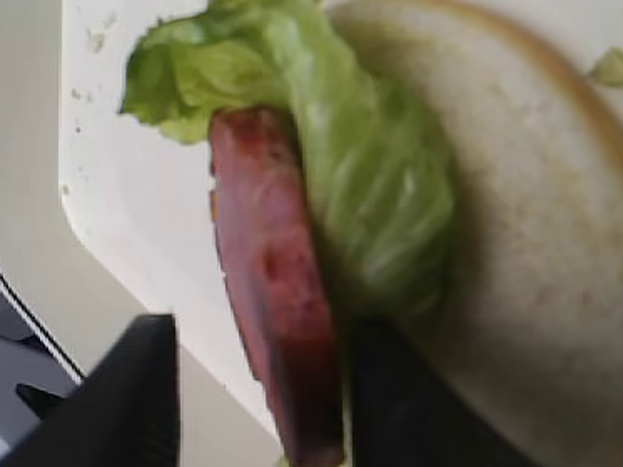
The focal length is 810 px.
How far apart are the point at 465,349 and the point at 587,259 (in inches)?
1.08

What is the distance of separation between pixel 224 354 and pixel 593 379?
11.4cm

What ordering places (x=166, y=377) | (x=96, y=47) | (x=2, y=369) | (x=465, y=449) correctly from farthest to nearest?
1. (x=2, y=369)
2. (x=96, y=47)
3. (x=166, y=377)
4. (x=465, y=449)

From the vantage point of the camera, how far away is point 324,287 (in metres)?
0.117

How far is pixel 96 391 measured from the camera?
95mm

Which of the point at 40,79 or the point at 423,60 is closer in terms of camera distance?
the point at 423,60

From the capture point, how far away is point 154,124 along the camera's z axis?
139 millimetres

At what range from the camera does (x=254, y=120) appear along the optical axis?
128 mm

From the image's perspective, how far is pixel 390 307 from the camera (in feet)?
0.408

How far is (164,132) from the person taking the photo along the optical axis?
14.2cm

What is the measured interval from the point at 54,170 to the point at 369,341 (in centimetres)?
17.2

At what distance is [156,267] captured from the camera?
0.228 meters

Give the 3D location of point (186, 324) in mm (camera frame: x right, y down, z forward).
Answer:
(-35, 25, 226)

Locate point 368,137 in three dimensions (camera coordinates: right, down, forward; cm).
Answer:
(0.8, -1.4, 11.6)

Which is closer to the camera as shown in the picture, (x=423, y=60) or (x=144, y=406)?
(x=144, y=406)

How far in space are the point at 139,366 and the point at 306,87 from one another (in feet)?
0.145

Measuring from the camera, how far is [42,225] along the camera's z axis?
25.6 cm

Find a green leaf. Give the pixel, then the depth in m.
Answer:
[313,114], 0.115 m
